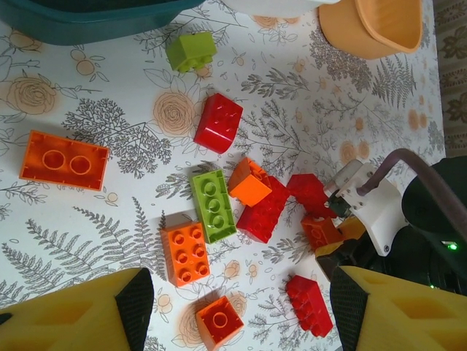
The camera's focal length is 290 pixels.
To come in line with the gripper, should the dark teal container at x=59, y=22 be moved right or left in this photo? Right
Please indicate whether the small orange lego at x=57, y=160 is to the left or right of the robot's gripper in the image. Left
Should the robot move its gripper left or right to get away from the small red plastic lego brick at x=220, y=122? Right
